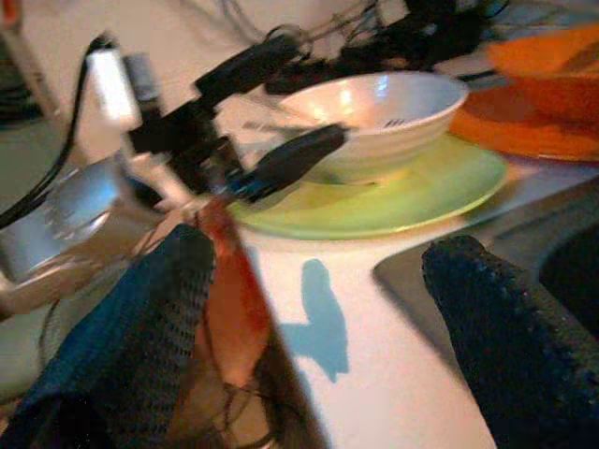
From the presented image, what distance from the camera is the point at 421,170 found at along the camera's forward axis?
31.4 cm

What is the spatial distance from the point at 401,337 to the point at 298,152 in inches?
4.63

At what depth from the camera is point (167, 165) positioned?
0.235 m

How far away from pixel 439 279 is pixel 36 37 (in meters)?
0.734

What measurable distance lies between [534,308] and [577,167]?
0.295 meters

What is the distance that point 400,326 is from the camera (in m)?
0.195

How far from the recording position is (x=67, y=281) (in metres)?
0.252

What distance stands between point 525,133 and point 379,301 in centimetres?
25.1

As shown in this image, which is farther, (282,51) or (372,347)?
(282,51)

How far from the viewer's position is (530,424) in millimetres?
62

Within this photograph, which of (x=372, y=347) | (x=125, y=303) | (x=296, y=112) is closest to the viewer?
(x=125, y=303)

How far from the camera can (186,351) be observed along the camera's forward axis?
82mm

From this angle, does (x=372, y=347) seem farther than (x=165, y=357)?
Yes

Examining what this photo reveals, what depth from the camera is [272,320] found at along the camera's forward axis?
222 mm

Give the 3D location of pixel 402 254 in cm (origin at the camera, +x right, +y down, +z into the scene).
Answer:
(6.7, 2.3, 24.0)

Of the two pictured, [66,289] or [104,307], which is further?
[66,289]

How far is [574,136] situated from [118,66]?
14.37 inches

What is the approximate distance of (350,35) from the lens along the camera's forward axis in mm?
770

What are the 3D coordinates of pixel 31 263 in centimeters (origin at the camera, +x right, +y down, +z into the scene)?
(-17.1, 2.8, 23.9)

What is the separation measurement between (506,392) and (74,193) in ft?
0.843

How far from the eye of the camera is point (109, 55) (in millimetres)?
196

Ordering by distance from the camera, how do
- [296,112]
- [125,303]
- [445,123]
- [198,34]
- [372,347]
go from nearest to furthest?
[125,303] < [372,347] < [445,123] < [296,112] < [198,34]

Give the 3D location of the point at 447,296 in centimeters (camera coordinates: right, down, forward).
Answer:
(3.6, 1.9, 9.0)
